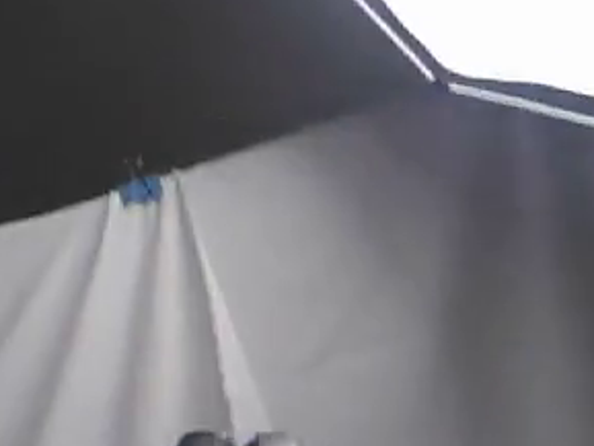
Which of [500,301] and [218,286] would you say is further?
[218,286]

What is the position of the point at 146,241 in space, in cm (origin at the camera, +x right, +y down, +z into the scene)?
(-22.8, 2.8, 152.9)

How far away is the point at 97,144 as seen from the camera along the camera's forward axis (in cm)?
231.1

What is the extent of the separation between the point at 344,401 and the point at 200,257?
336 mm

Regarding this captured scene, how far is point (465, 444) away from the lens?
118.8cm

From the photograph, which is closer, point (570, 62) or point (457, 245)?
point (570, 62)

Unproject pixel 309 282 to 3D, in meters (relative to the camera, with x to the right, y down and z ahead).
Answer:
(0.017, 0.084, 1.419)

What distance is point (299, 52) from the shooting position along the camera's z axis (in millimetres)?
2171

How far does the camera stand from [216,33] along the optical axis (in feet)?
6.986

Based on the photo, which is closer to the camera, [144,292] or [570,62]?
[570,62]

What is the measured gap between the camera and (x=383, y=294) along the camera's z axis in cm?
136.0

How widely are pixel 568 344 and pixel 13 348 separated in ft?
2.566

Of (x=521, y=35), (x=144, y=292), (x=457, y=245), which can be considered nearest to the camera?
(x=521, y=35)

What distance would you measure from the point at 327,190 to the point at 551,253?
1.170 ft

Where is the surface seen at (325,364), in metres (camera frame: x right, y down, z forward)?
(0.038, 0.186, 1.325)

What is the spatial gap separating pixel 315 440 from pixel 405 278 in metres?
0.254

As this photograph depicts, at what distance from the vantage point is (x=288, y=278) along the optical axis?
1.435m

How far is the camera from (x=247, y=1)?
2082 millimetres

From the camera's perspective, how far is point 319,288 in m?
1.405

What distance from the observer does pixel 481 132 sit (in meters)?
1.461

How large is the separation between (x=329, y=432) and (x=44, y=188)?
4.461ft

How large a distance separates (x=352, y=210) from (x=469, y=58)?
0.957ft

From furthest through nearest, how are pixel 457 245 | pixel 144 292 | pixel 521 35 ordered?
pixel 144 292 → pixel 457 245 → pixel 521 35
